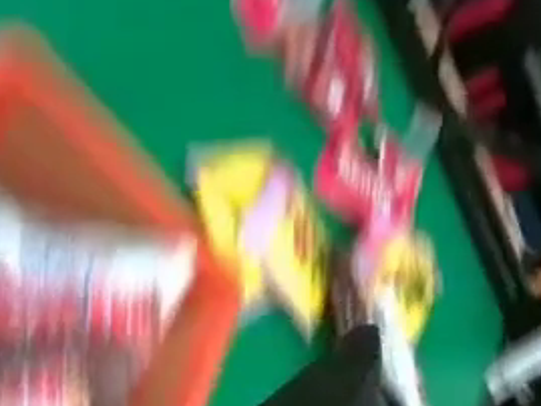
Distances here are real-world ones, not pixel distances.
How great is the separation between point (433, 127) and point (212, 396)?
0.385 m

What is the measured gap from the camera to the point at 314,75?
18.09 inches

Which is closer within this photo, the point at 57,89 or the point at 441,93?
the point at 57,89

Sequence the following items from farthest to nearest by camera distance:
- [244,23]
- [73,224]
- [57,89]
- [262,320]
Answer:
[244,23], [262,320], [73,224], [57,89]

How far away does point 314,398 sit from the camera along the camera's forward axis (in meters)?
0.075

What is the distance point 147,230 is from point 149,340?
38mm

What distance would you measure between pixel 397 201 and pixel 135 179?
12.30 inches

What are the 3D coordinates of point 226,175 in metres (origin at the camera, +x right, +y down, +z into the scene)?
(-0.022, -0.014, 0.353)

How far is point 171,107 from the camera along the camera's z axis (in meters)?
0.347

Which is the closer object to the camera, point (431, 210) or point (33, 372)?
point (33, 372)

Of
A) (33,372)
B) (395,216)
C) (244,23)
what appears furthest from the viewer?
(395,216)

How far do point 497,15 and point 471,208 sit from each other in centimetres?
41.7

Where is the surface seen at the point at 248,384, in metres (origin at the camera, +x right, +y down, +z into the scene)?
(-0.010, 0.091, 0.326)

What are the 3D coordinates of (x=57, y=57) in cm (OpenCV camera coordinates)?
(-8.9, -6.2, 30.1)

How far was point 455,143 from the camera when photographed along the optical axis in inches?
25.09

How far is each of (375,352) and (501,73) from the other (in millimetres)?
943

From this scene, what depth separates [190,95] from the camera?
363mm

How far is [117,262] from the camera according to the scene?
0.709 feet

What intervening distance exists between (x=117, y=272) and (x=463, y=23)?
86.2 cm

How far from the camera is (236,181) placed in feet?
1.166

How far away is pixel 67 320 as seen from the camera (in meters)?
0.195

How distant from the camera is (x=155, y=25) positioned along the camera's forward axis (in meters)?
0.359

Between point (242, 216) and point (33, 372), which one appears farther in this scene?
point (242, 216)
